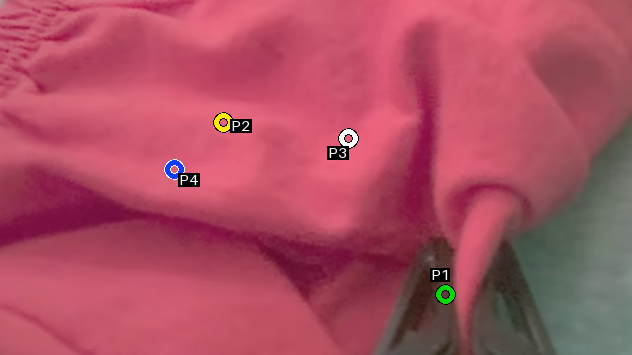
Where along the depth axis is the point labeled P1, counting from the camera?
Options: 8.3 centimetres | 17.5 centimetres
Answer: 8.3 centimetres
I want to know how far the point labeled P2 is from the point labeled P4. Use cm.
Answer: 1.1 centimetres
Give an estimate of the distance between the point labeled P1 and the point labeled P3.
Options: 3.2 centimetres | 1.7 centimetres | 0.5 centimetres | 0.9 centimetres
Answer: 3.2 centimetres
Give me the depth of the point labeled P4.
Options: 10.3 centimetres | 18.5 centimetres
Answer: 10.3 centimetres
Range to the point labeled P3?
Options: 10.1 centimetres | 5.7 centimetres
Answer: 10.1 centimetres
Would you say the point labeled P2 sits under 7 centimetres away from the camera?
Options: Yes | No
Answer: No
